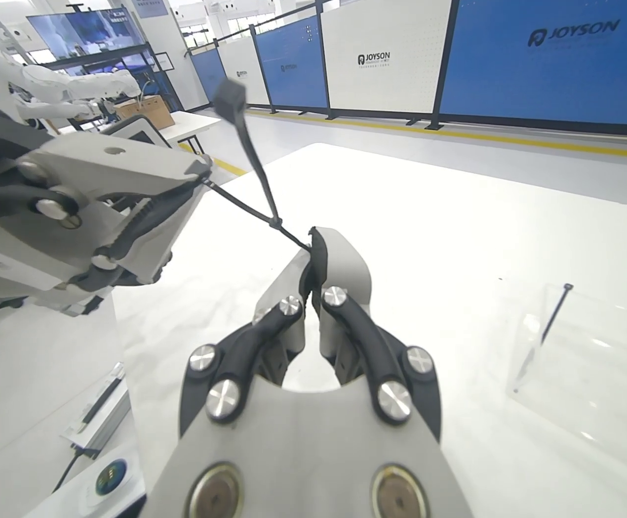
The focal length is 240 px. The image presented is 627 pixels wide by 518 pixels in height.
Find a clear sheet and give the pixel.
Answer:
(589, 343)

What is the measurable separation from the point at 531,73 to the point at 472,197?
204.8 cm

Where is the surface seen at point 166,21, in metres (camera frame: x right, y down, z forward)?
(-2.335, -3.792, 3.334)

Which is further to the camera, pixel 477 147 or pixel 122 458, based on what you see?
pixel 477 147

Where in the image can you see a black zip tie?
(252, 155)

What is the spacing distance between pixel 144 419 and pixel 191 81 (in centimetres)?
534.3

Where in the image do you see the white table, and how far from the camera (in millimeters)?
[442,221], 320 millimeters

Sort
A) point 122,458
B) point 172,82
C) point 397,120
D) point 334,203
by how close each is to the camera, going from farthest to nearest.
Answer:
point 172,82
point 397,120
point 122,458
point 334,203

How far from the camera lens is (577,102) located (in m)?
1.374

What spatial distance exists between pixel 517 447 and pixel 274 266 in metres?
0.281

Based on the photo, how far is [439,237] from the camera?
0.989ft

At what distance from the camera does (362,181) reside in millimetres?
439

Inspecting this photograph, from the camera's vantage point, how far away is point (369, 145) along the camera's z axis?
2041mm

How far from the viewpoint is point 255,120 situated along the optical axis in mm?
3216

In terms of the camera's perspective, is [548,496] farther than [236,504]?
Yes

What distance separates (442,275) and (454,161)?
1.803m

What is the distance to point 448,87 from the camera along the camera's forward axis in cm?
179.9

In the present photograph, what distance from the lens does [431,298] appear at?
0.244 meters

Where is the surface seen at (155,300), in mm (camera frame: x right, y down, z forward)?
(-216, 56, 313)

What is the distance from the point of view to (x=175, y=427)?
0.202m
